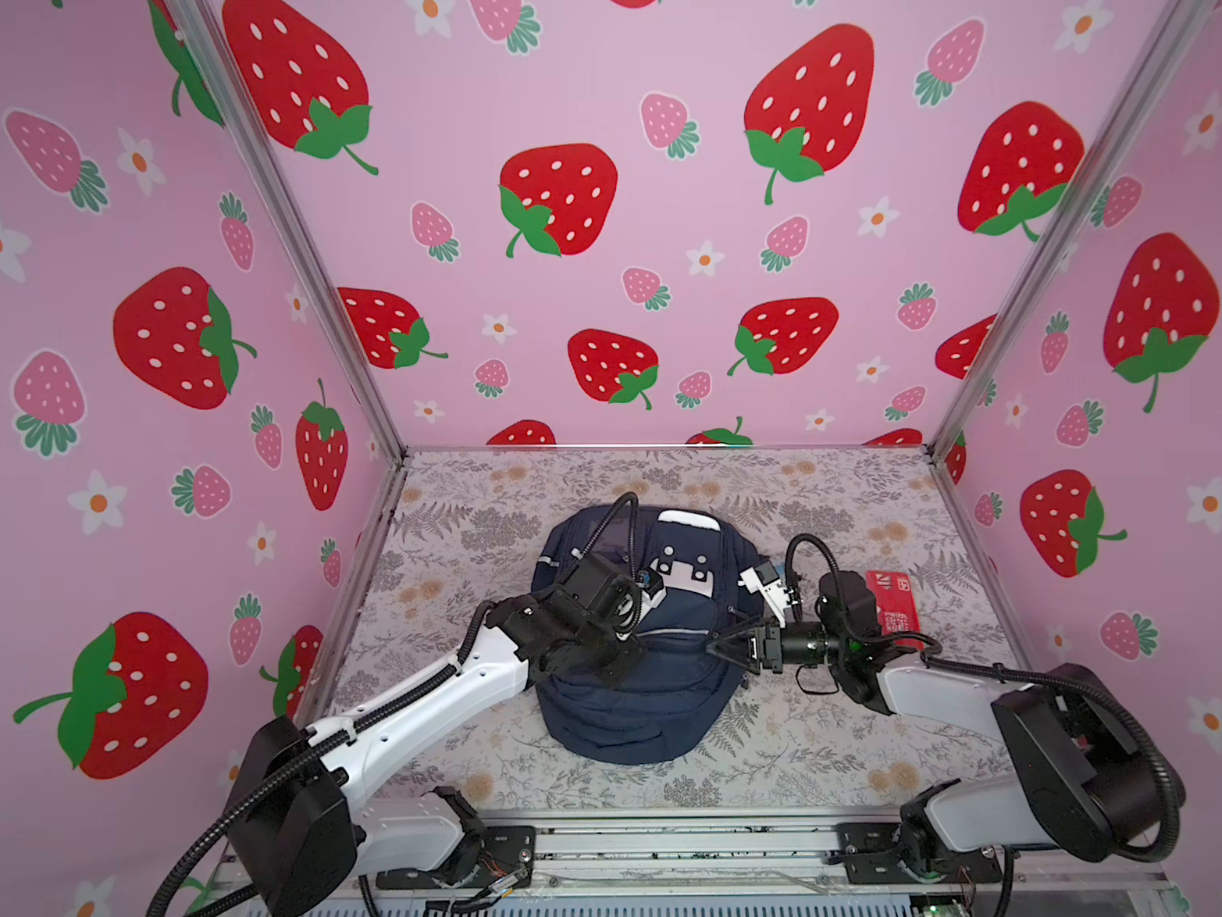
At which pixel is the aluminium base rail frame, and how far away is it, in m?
(753, 876), 0.744 m
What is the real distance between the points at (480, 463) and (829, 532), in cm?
73.6
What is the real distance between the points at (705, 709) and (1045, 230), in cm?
92.8
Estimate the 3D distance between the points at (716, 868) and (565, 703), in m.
0.290
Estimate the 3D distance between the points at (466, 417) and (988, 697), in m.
1.045
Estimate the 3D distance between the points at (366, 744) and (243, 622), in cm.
49.8
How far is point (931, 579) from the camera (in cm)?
103.4
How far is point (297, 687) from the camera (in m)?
0.932
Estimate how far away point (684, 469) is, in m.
1.218
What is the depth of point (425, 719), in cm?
46.8
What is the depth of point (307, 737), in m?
0.430
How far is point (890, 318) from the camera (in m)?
1.051
